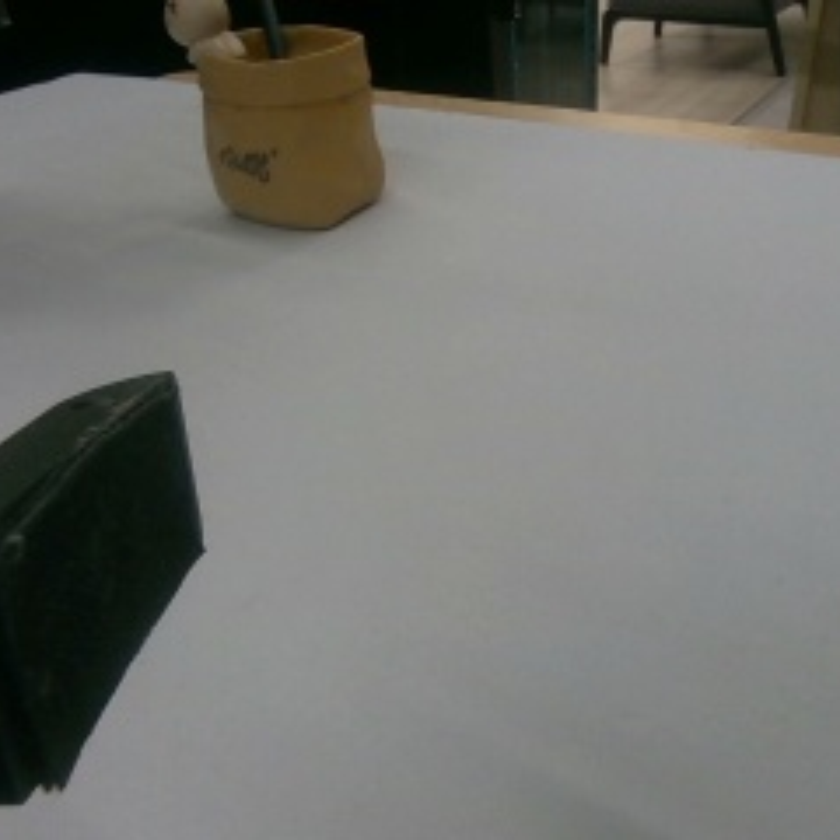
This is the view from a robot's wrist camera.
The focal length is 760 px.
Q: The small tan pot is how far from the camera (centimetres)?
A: 34 cm
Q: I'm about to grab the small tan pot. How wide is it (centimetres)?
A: 8 cm
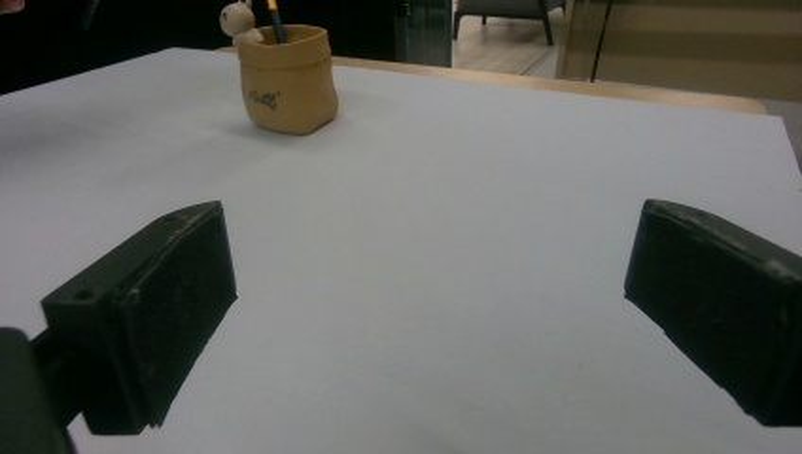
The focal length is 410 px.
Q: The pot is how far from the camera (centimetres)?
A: 34 cm
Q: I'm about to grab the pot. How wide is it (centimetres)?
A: 8 cm
